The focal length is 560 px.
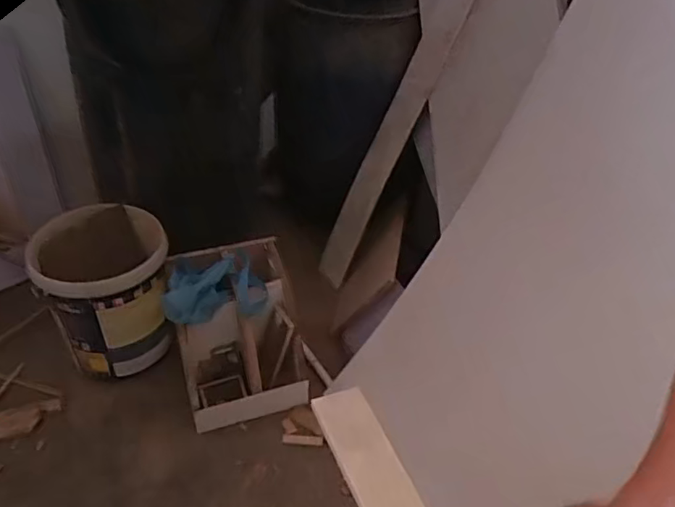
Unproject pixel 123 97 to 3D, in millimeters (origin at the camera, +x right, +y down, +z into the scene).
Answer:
(-581, -424, 1514)

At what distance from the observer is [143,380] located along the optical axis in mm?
1417

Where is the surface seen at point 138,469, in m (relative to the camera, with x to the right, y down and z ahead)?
(-0.460, 0.500, 1.291)

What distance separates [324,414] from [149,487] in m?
0.933

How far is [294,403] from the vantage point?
1431mm

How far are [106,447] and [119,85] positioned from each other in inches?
36.50

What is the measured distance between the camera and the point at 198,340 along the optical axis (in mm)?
1349

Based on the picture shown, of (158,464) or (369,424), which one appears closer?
(369,424)

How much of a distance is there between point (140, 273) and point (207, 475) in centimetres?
50.1

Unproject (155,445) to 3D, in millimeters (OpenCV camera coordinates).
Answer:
(-435, 458, 1333)

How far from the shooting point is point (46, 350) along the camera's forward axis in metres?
1.349

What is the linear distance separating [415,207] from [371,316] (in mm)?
445

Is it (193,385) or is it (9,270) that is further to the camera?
(9,270)

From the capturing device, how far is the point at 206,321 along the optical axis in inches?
50.88

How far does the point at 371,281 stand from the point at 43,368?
0.959 meters

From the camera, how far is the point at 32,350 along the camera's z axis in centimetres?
134.3

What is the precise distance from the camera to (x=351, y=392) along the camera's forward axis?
543 millimetres

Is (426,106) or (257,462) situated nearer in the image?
(257,462)

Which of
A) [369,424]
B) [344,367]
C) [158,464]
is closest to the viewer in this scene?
[369,424]

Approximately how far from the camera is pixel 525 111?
1257 mm

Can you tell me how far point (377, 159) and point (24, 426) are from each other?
123.6 cm

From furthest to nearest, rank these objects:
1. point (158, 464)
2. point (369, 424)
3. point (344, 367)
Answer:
1. point (344, 367)
2. point (158, 464)
3. point (369, 424)

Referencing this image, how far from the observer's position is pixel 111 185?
1815mm
